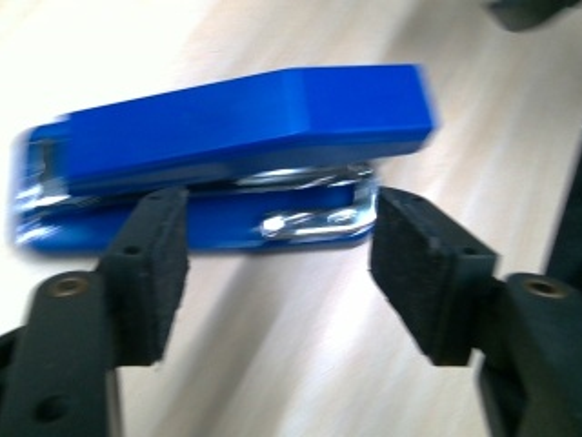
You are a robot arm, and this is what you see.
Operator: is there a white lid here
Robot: nope
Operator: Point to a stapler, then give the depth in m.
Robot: (233, 137), 0.106 m
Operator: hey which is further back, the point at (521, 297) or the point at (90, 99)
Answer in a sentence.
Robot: That's the point at (90, 99).
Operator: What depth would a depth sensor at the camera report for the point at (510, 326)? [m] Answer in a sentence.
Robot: It's about 0.072 m away.
